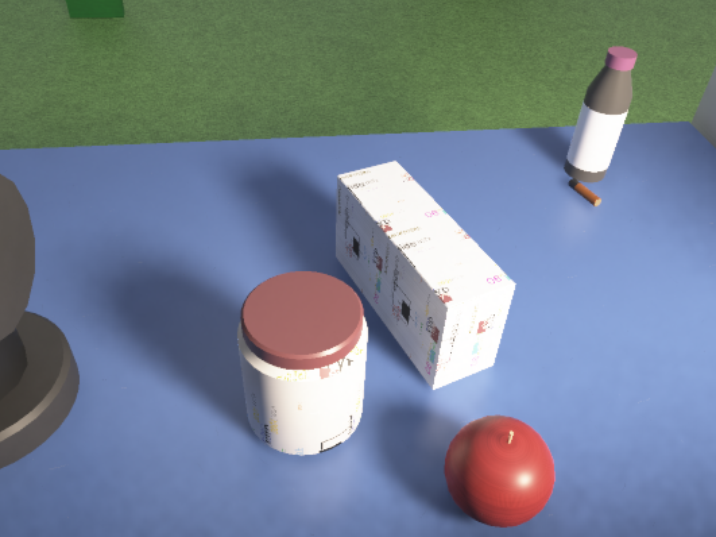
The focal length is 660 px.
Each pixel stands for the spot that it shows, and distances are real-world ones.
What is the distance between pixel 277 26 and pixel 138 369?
7.539 ft

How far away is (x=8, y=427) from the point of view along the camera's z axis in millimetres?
454

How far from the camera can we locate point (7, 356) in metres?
0.46

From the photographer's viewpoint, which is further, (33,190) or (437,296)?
(33,190)

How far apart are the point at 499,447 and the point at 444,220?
0.20m

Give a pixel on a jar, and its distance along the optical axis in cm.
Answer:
[302, 360], 41.3 cm

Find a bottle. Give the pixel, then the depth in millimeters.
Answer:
(602, 118), 714 millimeters

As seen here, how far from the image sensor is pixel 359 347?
441 millimetres

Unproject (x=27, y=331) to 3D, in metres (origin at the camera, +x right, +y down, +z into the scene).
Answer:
(-0.257, 0.049, 0.519)

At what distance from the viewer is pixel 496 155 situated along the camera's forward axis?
0.80 metres

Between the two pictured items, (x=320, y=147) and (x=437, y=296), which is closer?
(x=437, y=296)

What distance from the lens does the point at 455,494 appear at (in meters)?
0.43

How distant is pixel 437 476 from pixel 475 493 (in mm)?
64

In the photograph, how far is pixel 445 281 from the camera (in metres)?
0.49

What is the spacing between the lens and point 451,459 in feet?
1.42

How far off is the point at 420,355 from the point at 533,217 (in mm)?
257

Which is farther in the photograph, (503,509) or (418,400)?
(418,400)

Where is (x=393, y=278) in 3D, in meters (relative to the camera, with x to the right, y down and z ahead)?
(0.029, 0.008, 0.542)

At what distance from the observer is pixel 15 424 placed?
1.495 ft

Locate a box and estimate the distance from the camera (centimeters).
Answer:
(421, 273), 49.6 centimeters
